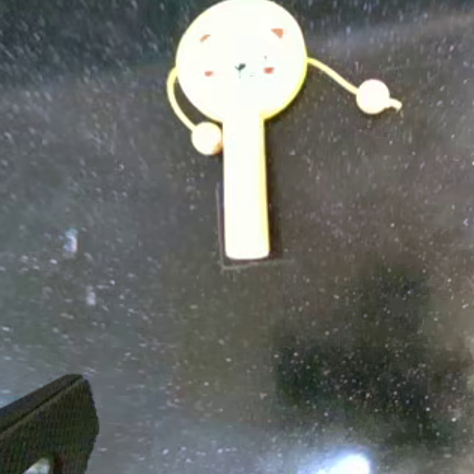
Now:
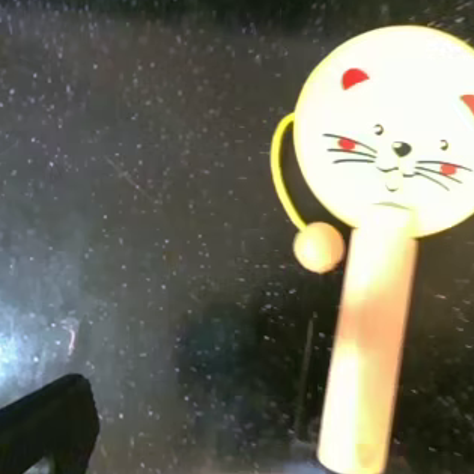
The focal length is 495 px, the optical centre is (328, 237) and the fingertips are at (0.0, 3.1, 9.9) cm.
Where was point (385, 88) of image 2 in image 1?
[224, 38]
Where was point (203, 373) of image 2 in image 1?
[158, 241]
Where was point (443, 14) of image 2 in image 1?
out of view
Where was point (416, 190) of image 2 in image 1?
[253, 87]
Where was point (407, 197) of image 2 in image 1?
[249, 93]
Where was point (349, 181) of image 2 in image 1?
[211, 90]
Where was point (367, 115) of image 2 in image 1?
[217, 55]
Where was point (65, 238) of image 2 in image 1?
[60, 182]
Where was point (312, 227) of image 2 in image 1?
[199, 126]
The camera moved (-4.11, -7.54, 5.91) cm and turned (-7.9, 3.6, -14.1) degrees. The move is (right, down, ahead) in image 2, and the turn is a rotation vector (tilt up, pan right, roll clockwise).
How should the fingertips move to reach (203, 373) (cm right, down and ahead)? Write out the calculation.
Same point in image 1: (158, 241)
Lens distortion: small
Without the rotation = (158, 241) rotated by (7.9, -3.6, 14.1) degrees = (133, 125)
Shift in y = 125 - 373 = -248 px
Pixels from centre = 125 - 237 = -112 px
Depth = (focal length · move down - pixels from centre · move ahead) / shift = (495 · (-7.54) - (-112) · 5.91) / (-248) = (-3732.3 - (-661.92)) / (-248) = -3070.38 / (-248) = 12.4 cm
Right of the camera = (x - centre x) · depth / focal length = (203 - 328) · 12.4 / 495 = -3.1 cm
Down from the camera = (y - centre y) · depth / focal length = (373 - 237) · 12.4 / 495 = 3.4 cm
Offset = (right, down, depth) - fingertips = (-3.1, 3.4, 12.4) - (0.0, 3.1, 9.9) = (-3.1, 0.3, 2.5) cm
Would the fingertips close on that exact spot? no
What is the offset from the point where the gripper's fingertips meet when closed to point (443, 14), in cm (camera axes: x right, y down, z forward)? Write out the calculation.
Same point in image 1: out of view, so can't triangulate
Depth ≈ 12.3 cm
Right of the camera = (x - centre x) · depth / focal length = (443 - 328) · 12.3 / 495 = 2.9 cm
Down from the camera = (y - centre y) · depth / focal length = (14 - 237) · 12.3 / 495 = -5.5 cm
Offset = (right, down, depth) - fingertips = (2.9, -5.5, 12.3) - (0.0, 3.1, 9.9) = (2.9, -8.6, 2.4) cm
Would the fingertips close on that exact spot? no
